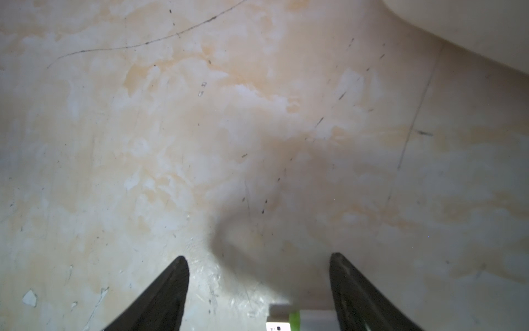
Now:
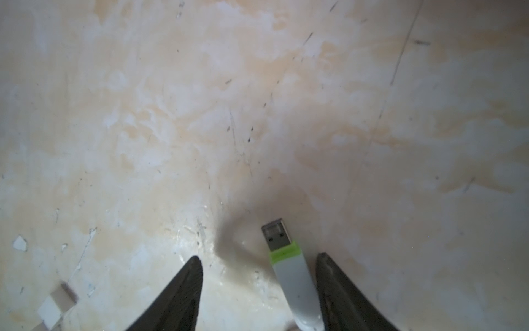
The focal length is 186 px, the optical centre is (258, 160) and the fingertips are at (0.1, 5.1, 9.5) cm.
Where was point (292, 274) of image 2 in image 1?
out of view
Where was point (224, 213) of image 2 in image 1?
[236, 283]
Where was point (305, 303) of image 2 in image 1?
out of view
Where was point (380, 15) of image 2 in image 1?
[386, 106]
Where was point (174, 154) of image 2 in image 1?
[190, 220]
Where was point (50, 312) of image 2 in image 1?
out of view
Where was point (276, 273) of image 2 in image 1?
out of view
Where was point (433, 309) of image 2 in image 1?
out of view
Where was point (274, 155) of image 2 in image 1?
[287, 228]
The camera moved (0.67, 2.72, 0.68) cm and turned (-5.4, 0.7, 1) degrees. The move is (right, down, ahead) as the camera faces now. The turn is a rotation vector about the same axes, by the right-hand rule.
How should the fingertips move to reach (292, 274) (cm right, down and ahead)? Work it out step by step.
Match in image 1: out of view, so can't triangulate
Estimated depth ≈ 9.4 cm
Right of the camera ≈ 1.7 cm
Down from the camera ≈ 5.4 cm
From the fingertips = (right, down, depth) - fingertips = (1.7, 5.4, 9.4) - (0.1, 5.1, 9.5) = (1.6, 0.3, -0.1) cm
Between the fingers? yes
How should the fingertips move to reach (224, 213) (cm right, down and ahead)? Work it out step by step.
Match in image 1: (236, 283)
Lens distortion: small, but non-square pixels can throw off triangulation
Estimated depth ≈ 10.5 cm
Right of the camera ≈ -1.9 cm
Down from the camera ≈ 2.8 cm
From the fingertips = (right, down, depth) - fingertips = (-1.9, 2.8, 10.5) - (0.1, 5.1, 9.5) = (-2.0, -2.3, 1.0) cm
Between the fingers? no
